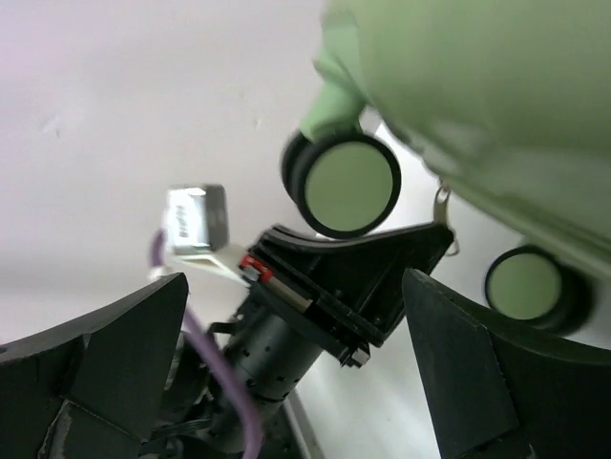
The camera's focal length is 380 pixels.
Prompt: Need the farther of point <409, 263> and point <139, 44> from the camera.
Response: Measured from the camera, the farther of point <409, 263> and point <139, 44> is point <139, 44>.

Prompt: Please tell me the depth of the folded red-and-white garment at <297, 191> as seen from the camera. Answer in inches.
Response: I can't spot any folded red-and-white garment.

Prompt: What distance is point <208, 214> from the camera at, in inches?
Response: Point <208, 214> is at a depth of 9.0 in.

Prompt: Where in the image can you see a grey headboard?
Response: The camera can't see the grey headboard from here.

Prompt: Locate a wheel with one point.
Response: <348, 186>

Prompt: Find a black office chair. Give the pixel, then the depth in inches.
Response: This photo doesn't show any black office chair.

